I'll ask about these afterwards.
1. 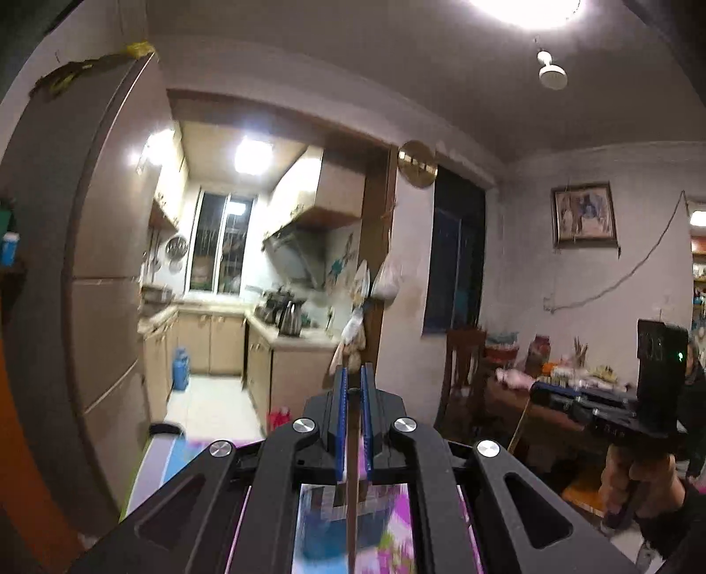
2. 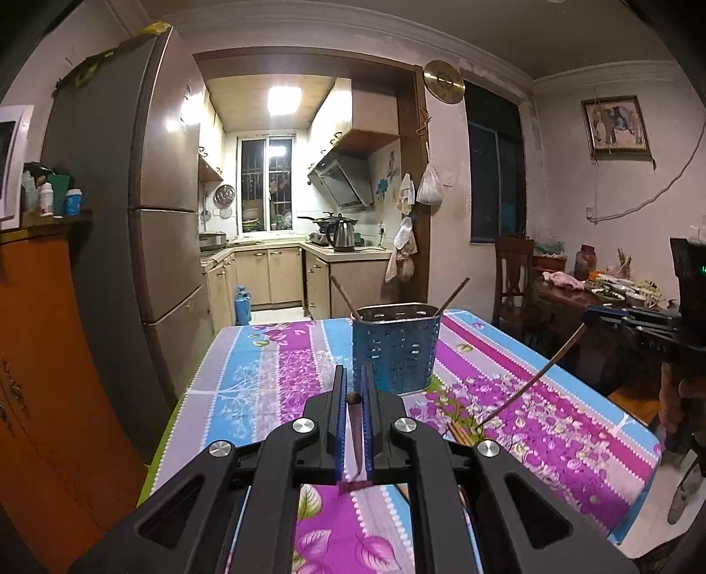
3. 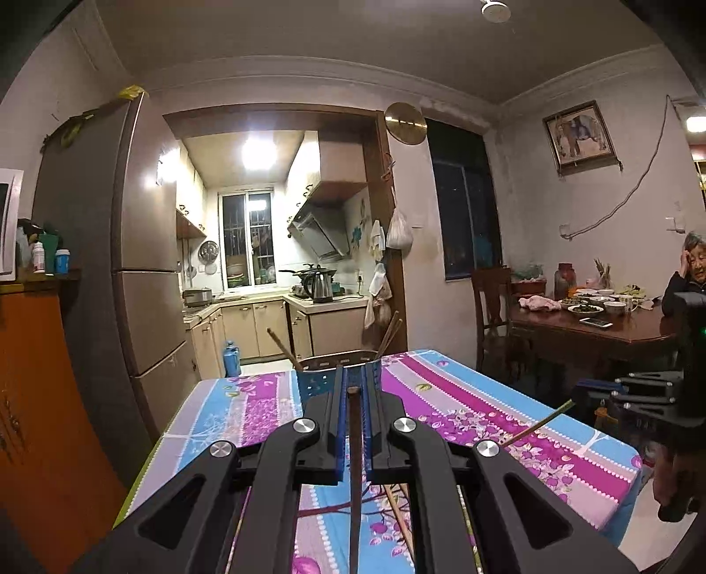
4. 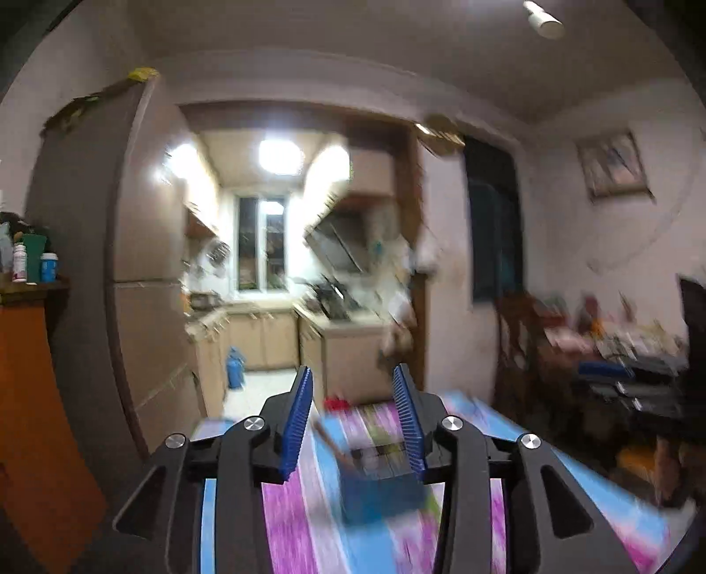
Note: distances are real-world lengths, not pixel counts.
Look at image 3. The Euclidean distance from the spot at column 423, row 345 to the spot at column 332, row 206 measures 1.53 meters.
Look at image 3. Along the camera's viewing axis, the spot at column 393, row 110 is 1.60 meters out.
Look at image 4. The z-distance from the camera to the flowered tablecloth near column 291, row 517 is 0.33 meters.
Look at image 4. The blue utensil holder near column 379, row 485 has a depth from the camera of 0.30 meters.
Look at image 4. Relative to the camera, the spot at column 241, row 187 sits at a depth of 3.18 meters.
